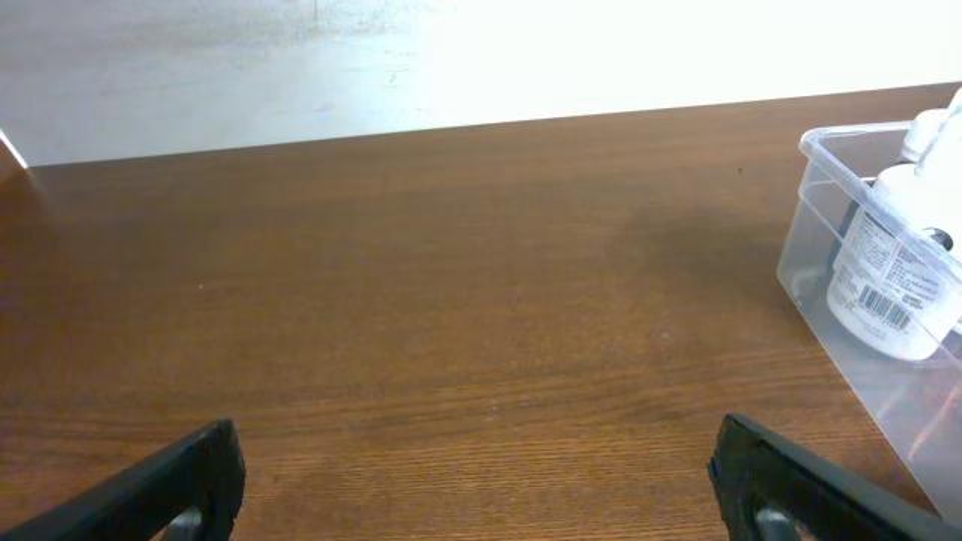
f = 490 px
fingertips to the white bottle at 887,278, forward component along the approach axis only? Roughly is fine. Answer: 14 cm
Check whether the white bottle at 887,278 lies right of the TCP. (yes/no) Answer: yes
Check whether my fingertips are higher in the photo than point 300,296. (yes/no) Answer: no
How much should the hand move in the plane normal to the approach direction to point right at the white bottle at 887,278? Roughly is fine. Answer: 20 cm right; 4 cm down
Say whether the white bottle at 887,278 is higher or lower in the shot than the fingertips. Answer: higher
